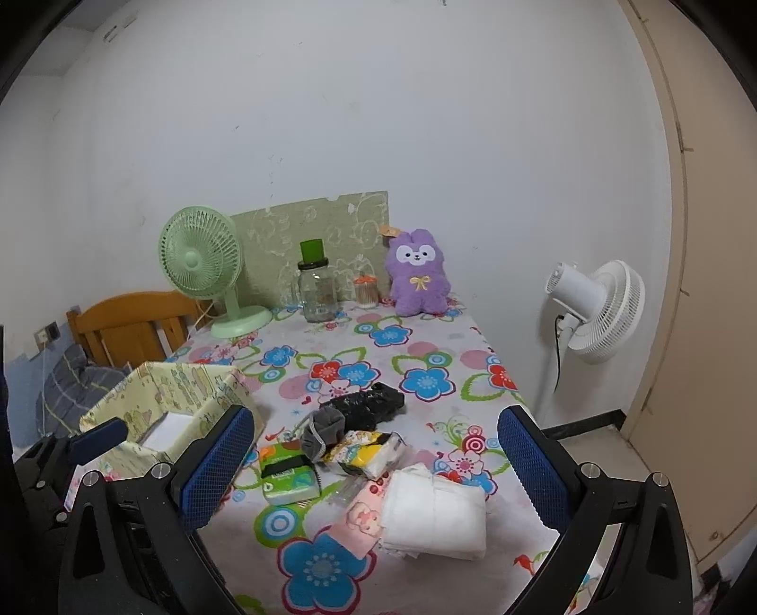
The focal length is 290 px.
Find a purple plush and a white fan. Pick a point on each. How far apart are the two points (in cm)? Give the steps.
Purple plush: at (414, 259), depth: about 65.7 cm
White fan: at (603, 302), depth: about 56.7 cm
Gap across the image: about 49.3 cm
Depth gap = 65.7 - 56.7 = 9.0 cm
Distance = sqrt(gap across the image^2 + depth gap^2) = sqrt(49.3^2 + 9.0^2) = 50.1 cm
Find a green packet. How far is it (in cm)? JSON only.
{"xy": [290, 479], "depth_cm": 24.9}
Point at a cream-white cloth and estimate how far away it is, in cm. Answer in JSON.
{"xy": [429, 513], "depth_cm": 19.2}
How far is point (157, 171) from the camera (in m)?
0.64
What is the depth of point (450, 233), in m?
0.73
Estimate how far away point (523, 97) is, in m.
0.55
